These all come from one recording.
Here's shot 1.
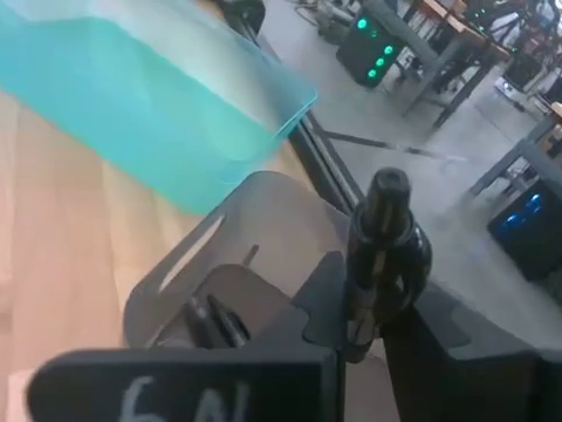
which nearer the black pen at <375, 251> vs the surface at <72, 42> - The black pen at <375, 251>
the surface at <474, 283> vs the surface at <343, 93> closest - The surface at <474, 283>
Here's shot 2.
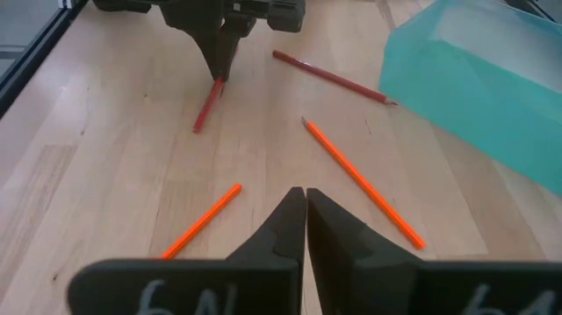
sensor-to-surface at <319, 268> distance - 8cm
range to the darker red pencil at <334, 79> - 36cm
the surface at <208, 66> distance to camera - 34cm
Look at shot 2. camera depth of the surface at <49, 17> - 42cm
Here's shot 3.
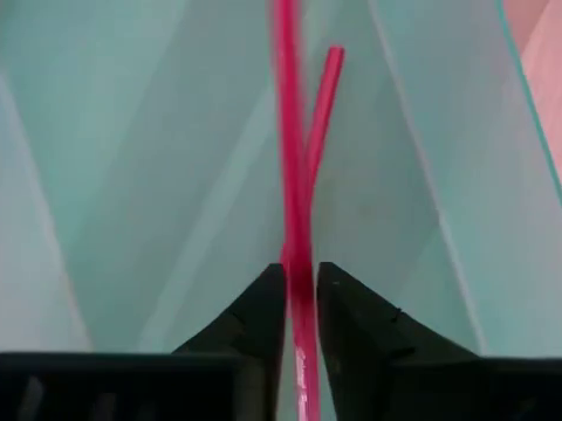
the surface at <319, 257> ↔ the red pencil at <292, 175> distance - 4cm
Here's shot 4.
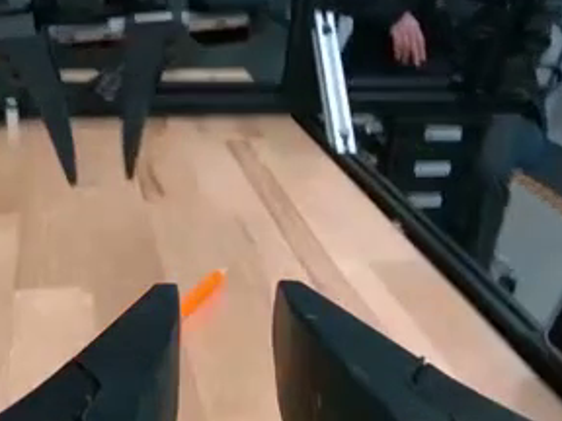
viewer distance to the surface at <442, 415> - 7cm
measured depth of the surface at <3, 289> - 37cm
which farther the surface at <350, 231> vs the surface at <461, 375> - The surface at <350, 231>
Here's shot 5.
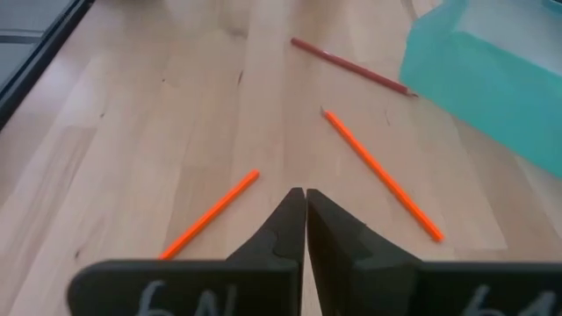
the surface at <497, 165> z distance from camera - 28cm
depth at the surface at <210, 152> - 28cm
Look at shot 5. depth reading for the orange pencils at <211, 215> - 24cm
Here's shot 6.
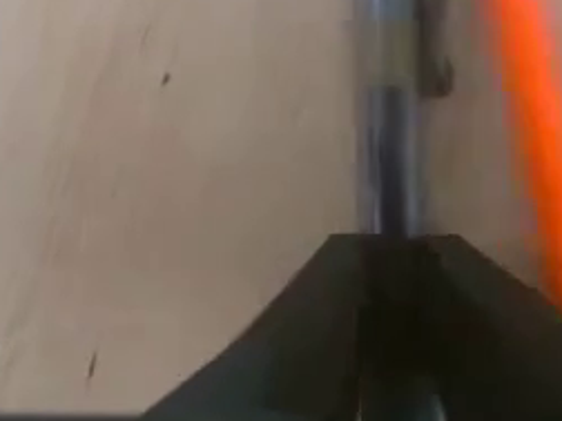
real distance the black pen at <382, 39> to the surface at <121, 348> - 6cm
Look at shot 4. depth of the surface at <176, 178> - 54cm
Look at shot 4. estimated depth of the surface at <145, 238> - 44cm
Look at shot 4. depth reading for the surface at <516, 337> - 39cm
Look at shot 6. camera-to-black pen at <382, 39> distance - 9cm
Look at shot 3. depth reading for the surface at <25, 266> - 17cm
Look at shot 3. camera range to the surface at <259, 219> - 17cm
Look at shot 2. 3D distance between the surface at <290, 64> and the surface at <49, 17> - 37cm
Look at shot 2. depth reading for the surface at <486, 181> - 28cm
